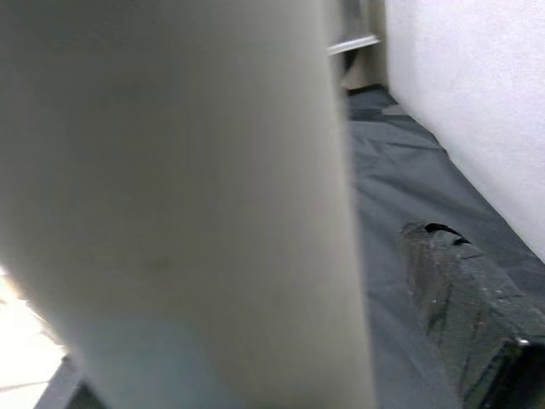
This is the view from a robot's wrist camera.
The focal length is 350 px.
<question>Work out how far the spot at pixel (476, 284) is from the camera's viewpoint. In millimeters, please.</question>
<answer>67 mm.</answer>
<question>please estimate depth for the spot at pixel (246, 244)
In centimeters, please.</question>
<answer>5.5 cm.</answer>
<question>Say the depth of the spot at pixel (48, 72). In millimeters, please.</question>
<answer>46 mm.</answer>
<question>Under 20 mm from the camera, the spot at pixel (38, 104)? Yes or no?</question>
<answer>No.</answer>
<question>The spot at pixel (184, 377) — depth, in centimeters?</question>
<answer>6.9 cm.</answer>
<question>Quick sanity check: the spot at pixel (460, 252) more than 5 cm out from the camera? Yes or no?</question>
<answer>Yes.</answer>
